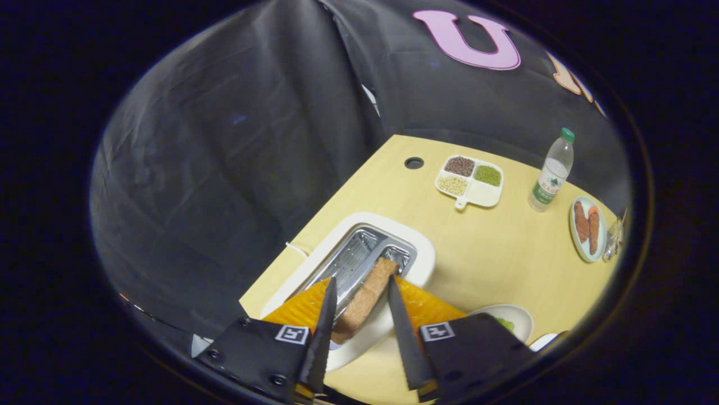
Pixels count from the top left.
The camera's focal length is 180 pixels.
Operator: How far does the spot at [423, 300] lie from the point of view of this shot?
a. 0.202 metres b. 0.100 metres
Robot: b.
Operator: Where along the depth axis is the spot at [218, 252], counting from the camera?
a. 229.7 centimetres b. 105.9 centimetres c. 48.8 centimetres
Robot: c.
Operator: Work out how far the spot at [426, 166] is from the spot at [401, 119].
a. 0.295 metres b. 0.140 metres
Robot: a.
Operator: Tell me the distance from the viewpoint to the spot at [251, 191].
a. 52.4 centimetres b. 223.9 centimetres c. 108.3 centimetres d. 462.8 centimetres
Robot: a.
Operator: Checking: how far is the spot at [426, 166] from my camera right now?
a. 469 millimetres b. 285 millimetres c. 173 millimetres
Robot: a.
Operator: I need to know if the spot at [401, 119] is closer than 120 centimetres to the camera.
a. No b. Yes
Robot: b.
